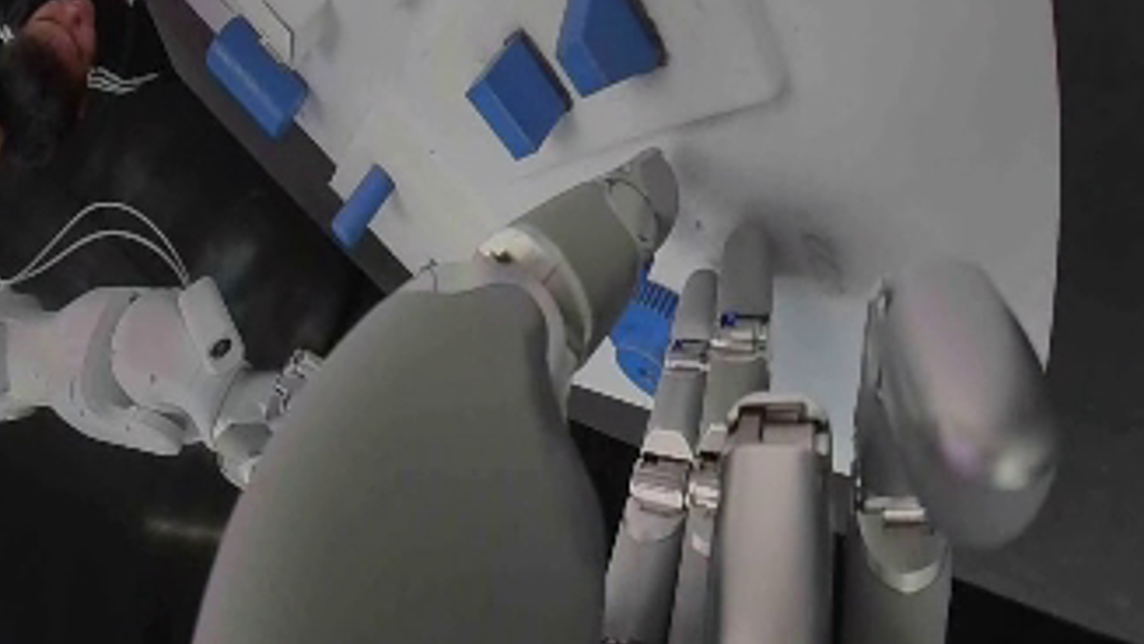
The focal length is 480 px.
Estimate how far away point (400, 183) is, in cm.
23.9
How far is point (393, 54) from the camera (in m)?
0.17
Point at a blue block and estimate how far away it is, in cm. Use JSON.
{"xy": [519, 99], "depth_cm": 11.6}
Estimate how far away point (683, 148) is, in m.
0.12
